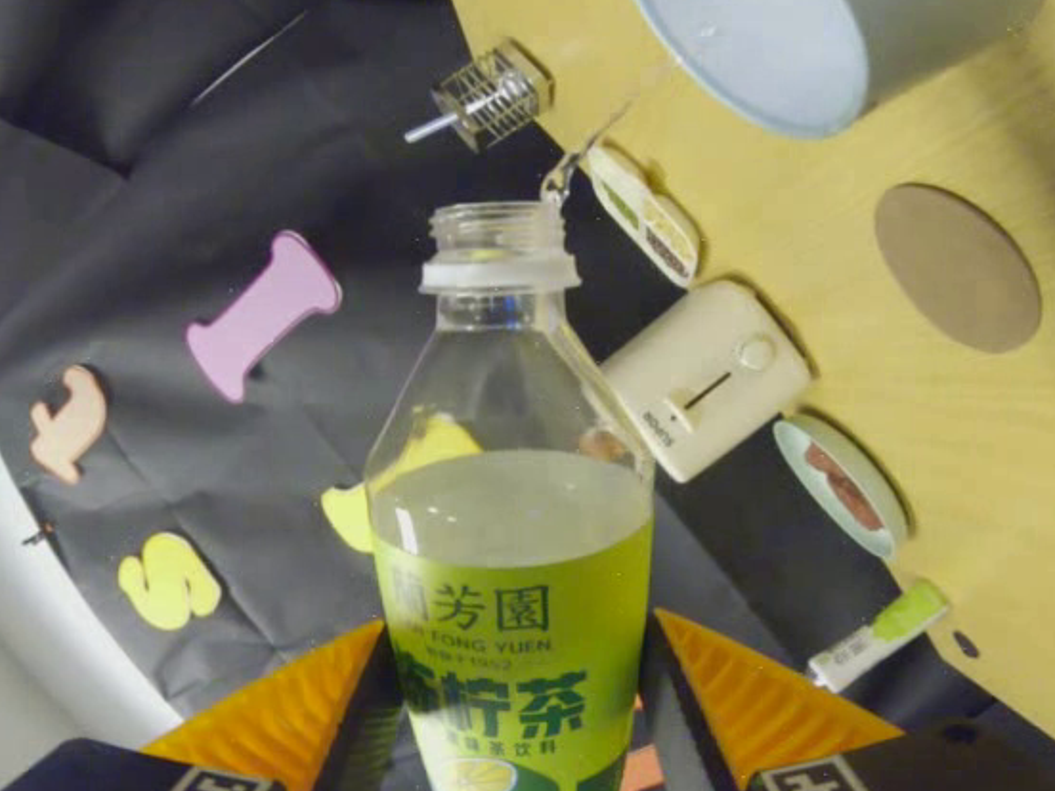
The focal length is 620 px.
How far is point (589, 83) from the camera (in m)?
0.54
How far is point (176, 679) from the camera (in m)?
0.99
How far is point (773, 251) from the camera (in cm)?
50.3
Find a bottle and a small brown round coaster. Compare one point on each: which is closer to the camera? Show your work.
Bottle: at (509, 465), depth ≈ 11.0 cm
Small brown round coaster: at (950, 255), depth ≈ 27.2 cm
Depths: 11.0 < 27.2
Closer to the camera: bottle
